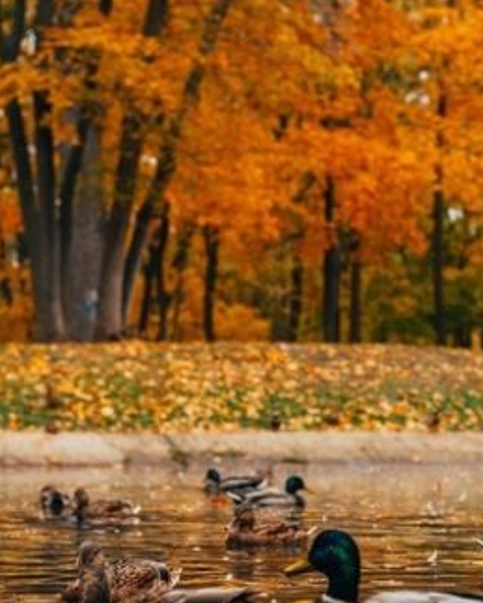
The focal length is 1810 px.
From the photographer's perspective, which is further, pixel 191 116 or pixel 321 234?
pixel 321 234

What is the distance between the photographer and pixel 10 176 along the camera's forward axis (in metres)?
55.8

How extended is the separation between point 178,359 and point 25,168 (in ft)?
20.2

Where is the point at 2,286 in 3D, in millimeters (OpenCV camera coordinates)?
(-8338, -528, 63464)

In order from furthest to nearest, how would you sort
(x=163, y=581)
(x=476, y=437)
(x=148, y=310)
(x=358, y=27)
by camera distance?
(x=148, y=310), (x=358, y=27), (x=476, y=437), (x=163, y=581)

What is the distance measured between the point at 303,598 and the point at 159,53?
21.1m

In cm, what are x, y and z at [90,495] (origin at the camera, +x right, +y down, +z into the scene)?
(-153, 197, 1850)

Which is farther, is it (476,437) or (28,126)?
(28,126)

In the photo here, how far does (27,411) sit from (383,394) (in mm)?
5972

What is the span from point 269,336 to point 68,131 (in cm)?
3429

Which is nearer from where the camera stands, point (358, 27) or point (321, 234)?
point (358, 27)

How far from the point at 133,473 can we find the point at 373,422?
17.8 ft

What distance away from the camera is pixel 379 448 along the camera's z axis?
24.9 m

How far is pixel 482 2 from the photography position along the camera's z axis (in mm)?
41286

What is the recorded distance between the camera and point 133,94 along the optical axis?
31.5 metres

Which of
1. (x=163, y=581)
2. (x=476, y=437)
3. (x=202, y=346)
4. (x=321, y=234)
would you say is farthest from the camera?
(x=321, y=234)

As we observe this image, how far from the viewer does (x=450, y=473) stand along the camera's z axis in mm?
23562

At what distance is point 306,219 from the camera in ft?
151

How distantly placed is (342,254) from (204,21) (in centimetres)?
1678

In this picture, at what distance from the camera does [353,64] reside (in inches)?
1550

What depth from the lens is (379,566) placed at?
12228 millimetres

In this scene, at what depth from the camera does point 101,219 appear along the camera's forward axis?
3736cm

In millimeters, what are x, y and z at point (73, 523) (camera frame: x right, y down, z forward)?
(-1429, 1889, 15541)
